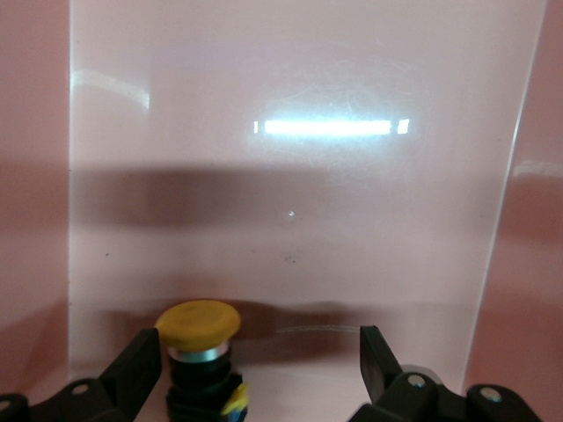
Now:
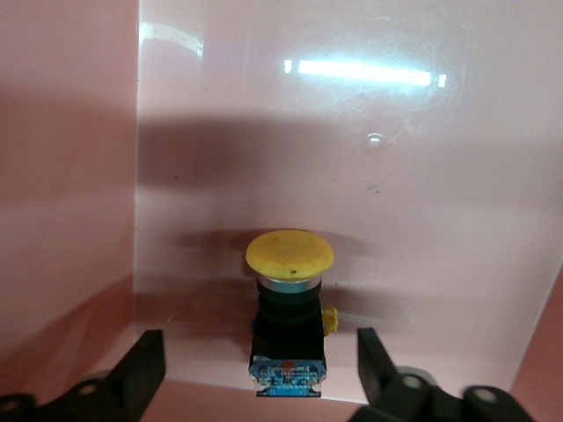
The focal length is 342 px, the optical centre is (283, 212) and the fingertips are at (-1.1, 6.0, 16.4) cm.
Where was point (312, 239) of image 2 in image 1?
[221, 307]
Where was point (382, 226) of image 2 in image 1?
[298, 292]
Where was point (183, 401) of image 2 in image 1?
out of view
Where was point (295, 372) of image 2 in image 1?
out of view
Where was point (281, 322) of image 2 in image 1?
[192, 395]
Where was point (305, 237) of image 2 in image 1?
[216, 306]
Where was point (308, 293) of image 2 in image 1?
[216, 361]
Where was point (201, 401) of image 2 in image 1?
out of view
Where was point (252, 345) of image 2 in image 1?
[169, 419]
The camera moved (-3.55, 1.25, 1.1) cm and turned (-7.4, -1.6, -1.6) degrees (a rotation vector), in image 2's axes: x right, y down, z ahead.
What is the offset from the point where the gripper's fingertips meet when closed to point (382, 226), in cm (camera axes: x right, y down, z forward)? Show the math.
Same point in image 1: (298, 292)
Lens distortion: small
Without the rotation = (298, 292) rotated by (7.4, 1.6, 1.6) degrees = (306, 247)
Parallax in x = 306 - 382 = -76 px
Pixels from centre = 306 - 283 = 23 px
Depth = (focal length * move right - pixels from centre * move ahead) / parallax = (342 * (-3.55) - 23 * 1.1) / (-76) = (-1214.1 - 25.3) / (-76) = -1239.4 / (-76) = 16.3 cm
Right of the camera = (x - centre x) * depth / focal length = (382 - 283) * 16.3 / 342 = 4.7 cm
Down from the camera = (y - centre y) * depth / focal length = (226 - 212) * 16.3 / 342 = 0.7 cm
From the fingertips = (right, down, depth) - fingertips = (4.7, 0.7, 16.3) - (-1.1, 6.0, 16.4) = (5.8, -5.3, -0.1) cm
Between the fingers? no
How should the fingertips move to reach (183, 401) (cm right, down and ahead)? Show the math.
Same point in image 1: out of view, so can't triangulate
Estimated depth: about 18.8 cm
Right of the camera: about -5.6 cm
Down from the camera: about 10.5 cm
From the fingertips = (right, down, depth) - fingertips = (-5.6, 10.5, 18.8) - (-1.1, 6.0, 16.4) = (-4.5, 4.5, 2.4) cm
Between the fingers? no
